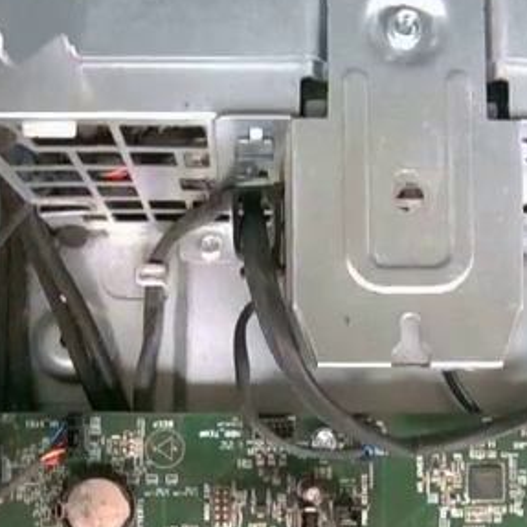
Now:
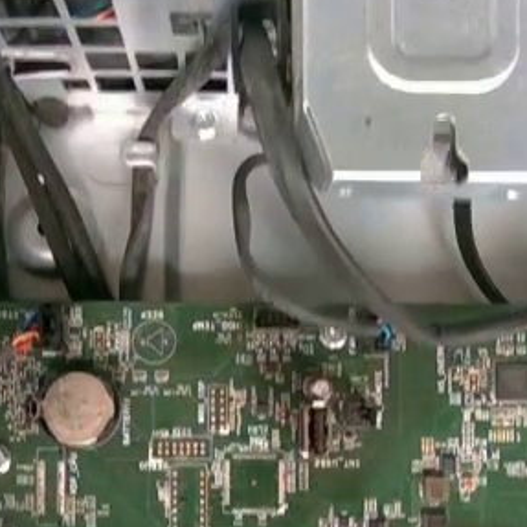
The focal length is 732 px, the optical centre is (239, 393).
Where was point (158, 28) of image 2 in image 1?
[169, 187]
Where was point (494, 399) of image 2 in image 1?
[468, 498]
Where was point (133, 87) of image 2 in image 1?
[145, 219]
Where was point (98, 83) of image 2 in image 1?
[114, 217]
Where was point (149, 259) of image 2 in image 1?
[159, 367]
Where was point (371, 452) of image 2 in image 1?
out of view
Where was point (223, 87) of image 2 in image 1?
[226, 218]
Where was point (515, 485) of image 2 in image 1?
out of view
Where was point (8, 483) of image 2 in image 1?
out of view
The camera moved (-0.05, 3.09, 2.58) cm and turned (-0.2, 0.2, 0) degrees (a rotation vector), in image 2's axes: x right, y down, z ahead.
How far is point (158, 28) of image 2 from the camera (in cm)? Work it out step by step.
In image 1: (169, 187)
Lens distortion: small
Without the rotation = (169, 187) rotated by (0.2, -0.2, 0) degrees = (166, 184)
Disparity in y = 184 - 28 = 156 px
Pixels from centre = 184 - 393 = -209 px
Depth = (focal length * move down - pixels from centre * move ahead) / disparity = (732 * 3.09 - (-209) * 2.58) / 156 = (2261.88 - (-539.22)) / 156 = 2801.1 / 156 = 18.0 cm
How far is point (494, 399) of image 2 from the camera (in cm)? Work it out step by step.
In image 1: (468, 498)
Lens distortion: small
Without the rotation = (468, 498) rotated by (0.2, -0.2, 0) degrees = (465, 495)
Disparity in y = 495 - 399 = 96 px
Pixels from centre = 495 - 393 = 102 px
Depth = (focal length * move down - pixels from centre * move ahead) / disparity = (732 * 3.09 - 102 * 2.58) / 96 = (2261.88 - 263.16) / 96 = 1998.72 / 96 = 20.8 cm
